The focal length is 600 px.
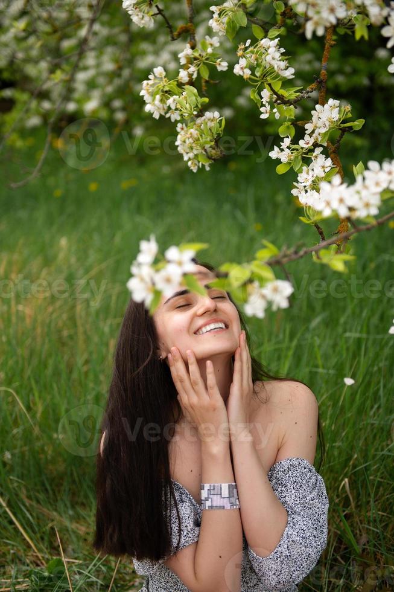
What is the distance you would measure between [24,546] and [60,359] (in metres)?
0.72

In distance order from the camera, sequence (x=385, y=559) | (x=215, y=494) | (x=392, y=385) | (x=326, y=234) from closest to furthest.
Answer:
(x=215, y=494) < (x=385, y=559) < (x=392, y=385) < (x=326, y=234)

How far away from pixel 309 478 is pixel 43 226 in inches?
134

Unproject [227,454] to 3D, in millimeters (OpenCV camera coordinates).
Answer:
(67, 349, 1321)

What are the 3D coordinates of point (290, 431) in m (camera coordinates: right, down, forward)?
(0.23, 0.33, 1.46)

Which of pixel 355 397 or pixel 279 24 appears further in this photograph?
pixel 355 397

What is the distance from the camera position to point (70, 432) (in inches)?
89.3

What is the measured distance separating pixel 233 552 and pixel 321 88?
1077 mm

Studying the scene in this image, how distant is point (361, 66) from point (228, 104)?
123 centimetres

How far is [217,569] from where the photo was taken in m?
1.29

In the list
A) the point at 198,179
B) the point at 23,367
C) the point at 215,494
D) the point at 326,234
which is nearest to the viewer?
the point at 215,494

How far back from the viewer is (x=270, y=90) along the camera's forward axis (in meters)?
1.35

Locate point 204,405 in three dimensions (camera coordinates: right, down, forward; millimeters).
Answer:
(16, 241, 1326)

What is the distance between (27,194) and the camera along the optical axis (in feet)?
17.9

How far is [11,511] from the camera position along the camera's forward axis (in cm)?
210

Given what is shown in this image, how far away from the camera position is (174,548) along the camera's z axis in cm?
138

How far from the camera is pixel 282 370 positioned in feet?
7.54

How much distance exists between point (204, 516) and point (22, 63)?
5183 mm

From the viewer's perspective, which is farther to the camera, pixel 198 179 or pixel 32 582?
pixel 198 179

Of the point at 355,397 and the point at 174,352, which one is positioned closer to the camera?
the point at 174,352

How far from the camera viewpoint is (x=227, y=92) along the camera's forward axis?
5.14 meters

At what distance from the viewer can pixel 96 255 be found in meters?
3.52

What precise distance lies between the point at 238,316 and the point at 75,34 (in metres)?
3.98
